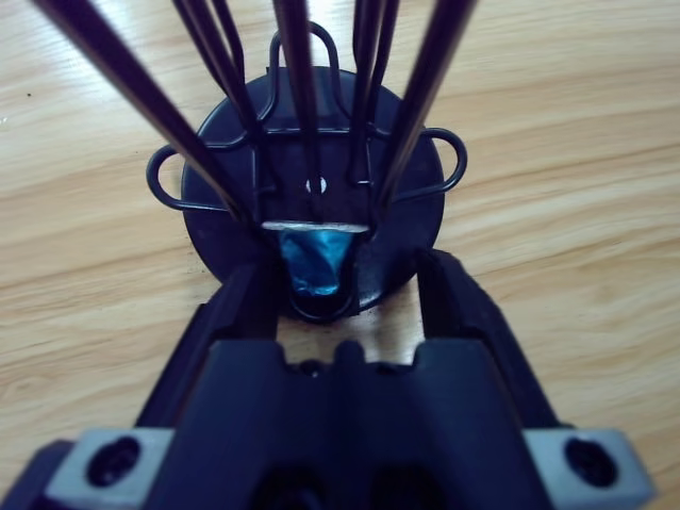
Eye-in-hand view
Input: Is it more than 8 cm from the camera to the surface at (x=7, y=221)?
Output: Yes
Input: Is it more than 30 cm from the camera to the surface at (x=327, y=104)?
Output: No
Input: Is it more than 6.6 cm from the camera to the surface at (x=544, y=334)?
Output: Yes
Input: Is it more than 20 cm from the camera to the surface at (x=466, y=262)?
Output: No
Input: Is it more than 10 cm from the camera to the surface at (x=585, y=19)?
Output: Yes
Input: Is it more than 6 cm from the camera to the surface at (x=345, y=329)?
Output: Yes
